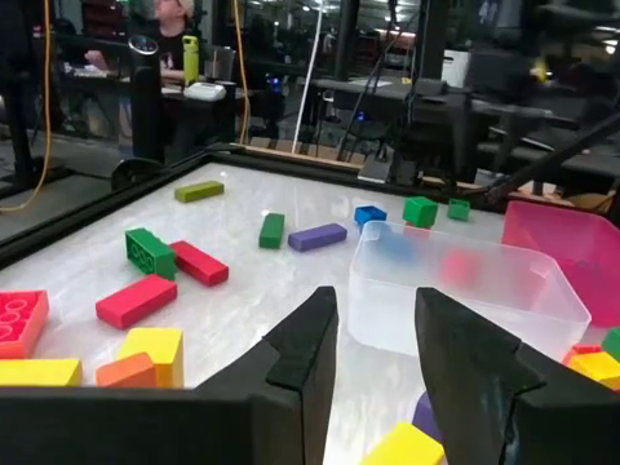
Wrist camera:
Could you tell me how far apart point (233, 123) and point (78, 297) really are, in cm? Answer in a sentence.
Point (78, 297) lies at a distance from point (233, 123) of about 194.4 cm.
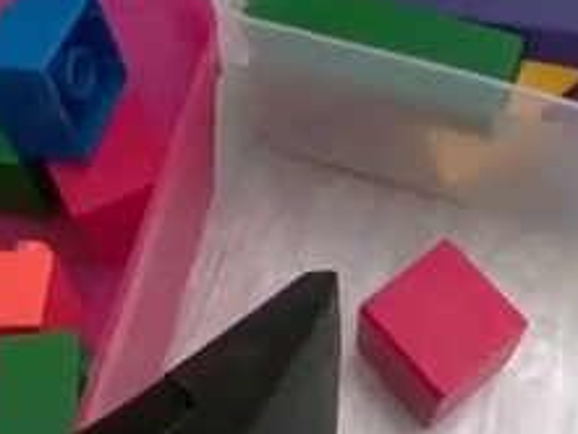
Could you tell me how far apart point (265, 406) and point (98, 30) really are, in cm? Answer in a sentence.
Point (98, 30) lies at a distance from point (265, 406) of about 16.4 cm.
